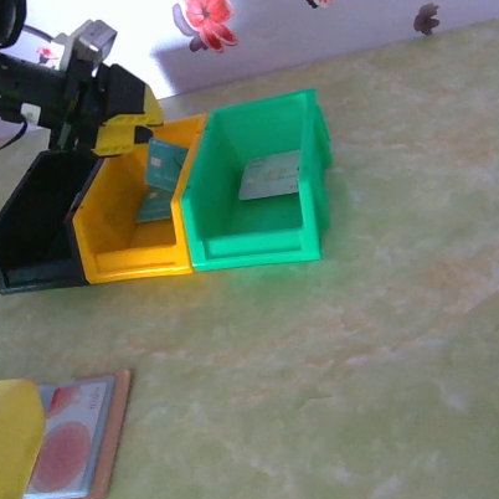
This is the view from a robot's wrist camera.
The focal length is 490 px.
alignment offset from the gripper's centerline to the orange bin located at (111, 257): Left: 161 mm, down: 169 mm.
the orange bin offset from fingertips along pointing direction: 342 mm.
